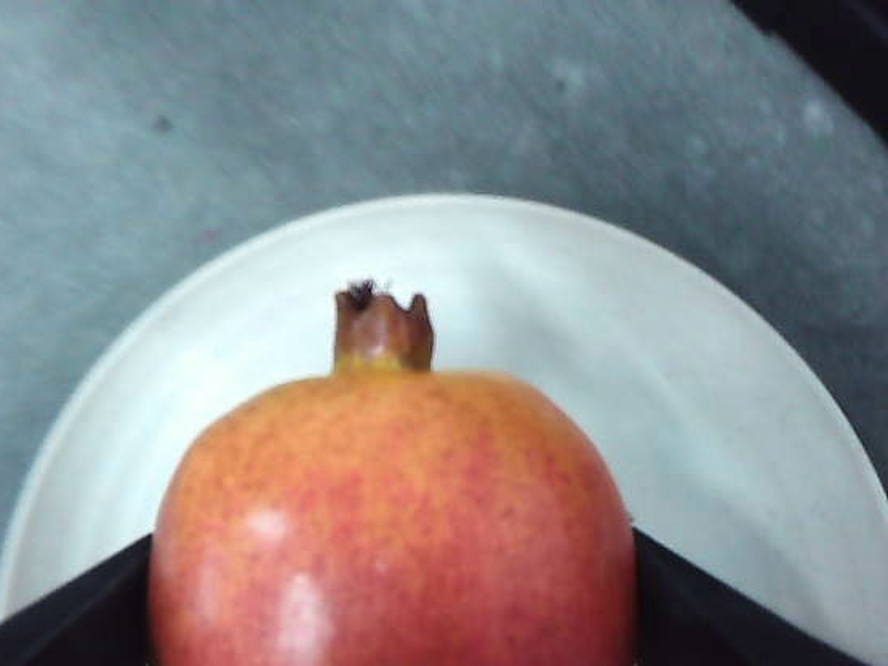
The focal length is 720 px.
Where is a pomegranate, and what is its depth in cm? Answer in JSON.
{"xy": [392, 575], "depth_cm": 8.4}
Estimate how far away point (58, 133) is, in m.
0.23
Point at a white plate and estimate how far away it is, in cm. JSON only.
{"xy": [740, 465], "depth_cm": 17.3}
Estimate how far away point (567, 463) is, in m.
0.10
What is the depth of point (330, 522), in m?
0.09
